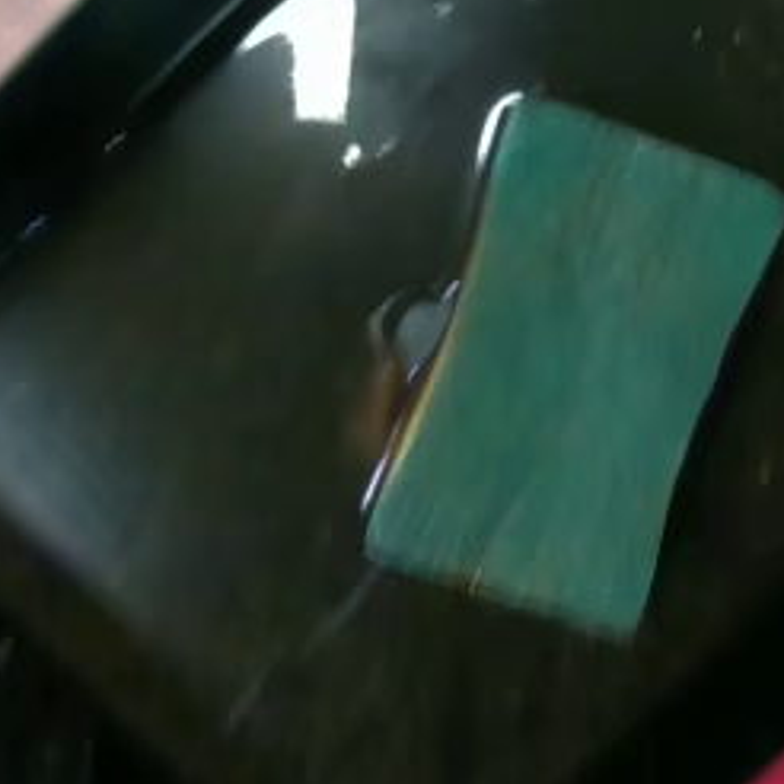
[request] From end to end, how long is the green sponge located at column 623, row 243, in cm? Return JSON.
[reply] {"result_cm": 9.4}
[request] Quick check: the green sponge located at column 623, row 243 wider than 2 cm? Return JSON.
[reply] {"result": true}
